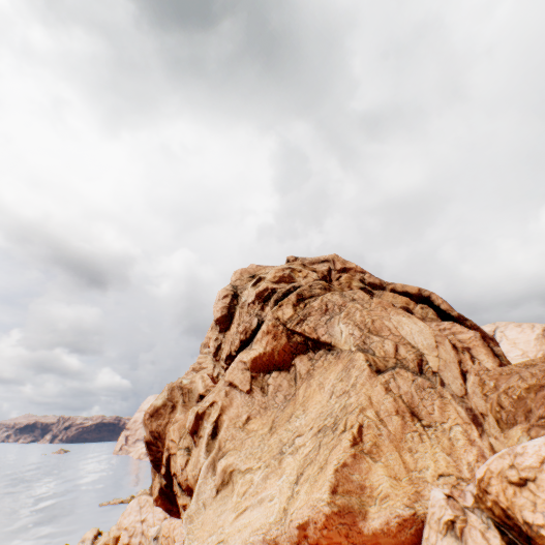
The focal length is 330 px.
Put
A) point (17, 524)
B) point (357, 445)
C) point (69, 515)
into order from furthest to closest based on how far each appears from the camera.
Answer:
point (69, 515)
point (17, 524)
point (357, 445)

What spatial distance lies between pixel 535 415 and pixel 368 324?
11.0 meters

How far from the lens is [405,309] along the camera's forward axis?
3112cm

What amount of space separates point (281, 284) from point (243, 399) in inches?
409

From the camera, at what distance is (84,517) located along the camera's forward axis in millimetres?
71979

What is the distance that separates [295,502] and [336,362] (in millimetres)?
9548

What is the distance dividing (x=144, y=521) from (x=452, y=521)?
46.7 m

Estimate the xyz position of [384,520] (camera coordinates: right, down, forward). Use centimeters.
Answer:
(510, 1146, 1495)

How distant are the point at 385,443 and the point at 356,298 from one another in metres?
12.7

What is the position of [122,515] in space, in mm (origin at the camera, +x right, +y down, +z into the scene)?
(-21247, 34815, 46454)

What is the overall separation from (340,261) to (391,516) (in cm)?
2399

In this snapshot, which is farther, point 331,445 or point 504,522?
point 331,445

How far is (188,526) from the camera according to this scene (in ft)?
55.2

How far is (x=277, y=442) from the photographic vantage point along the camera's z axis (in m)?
19.4

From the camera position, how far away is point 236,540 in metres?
15.2

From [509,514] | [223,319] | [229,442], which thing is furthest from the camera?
[223,319]

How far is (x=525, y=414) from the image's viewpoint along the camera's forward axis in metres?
19.8

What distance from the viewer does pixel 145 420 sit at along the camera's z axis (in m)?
39.1

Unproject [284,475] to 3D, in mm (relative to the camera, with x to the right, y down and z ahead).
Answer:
(650, 10807, 17265)

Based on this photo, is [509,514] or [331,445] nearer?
[509,514]

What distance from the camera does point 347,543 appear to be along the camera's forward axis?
47.8 ft

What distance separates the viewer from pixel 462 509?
47.5ft

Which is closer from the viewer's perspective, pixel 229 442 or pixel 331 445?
pixel 331 445
